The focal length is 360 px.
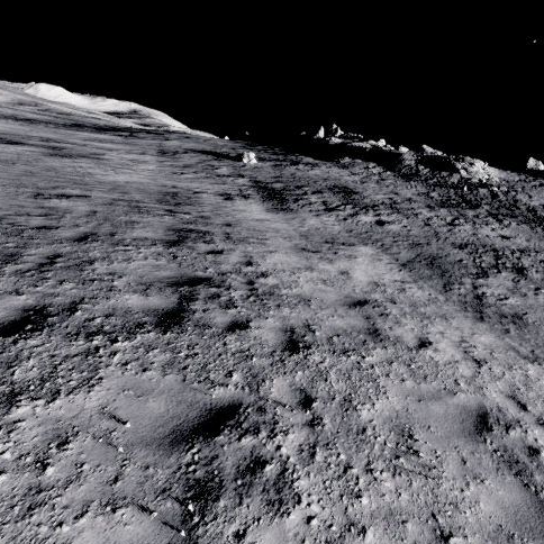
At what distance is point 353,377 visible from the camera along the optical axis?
18.8 feet

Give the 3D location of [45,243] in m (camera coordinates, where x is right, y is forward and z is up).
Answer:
(-4.93, 7.91, 0.61)

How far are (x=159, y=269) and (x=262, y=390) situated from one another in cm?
424

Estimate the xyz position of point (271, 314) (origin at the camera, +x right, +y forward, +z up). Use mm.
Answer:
(-5, 7238, -864)

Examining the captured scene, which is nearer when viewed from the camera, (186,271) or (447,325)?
(186,271)

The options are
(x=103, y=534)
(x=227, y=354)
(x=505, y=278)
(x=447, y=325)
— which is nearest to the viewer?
(x=103, y=534)

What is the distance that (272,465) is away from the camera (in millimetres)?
3772

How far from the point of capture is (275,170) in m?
33.2

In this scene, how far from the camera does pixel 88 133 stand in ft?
119

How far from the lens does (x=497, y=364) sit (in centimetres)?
756

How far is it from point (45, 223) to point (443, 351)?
32.5ft

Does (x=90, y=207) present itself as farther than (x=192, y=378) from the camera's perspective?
Yes

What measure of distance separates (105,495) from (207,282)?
5.16 meters

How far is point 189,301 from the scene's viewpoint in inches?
271

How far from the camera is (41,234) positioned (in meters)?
8.37

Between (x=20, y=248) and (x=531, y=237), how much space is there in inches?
1039

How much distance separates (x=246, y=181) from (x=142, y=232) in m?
16.6

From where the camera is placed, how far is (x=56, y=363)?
4.44m

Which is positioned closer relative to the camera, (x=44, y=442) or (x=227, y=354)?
(x=44, y=442)

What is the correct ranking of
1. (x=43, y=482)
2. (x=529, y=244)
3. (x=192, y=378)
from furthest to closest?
(x=529, y=244) > (x=192, y=378) > (x=43, y=482)

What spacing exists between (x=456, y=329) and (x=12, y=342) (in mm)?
9199

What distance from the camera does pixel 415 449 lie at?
14.8 ft

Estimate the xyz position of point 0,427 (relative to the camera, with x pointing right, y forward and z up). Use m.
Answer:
(-2.63, 3.44, -1.52)
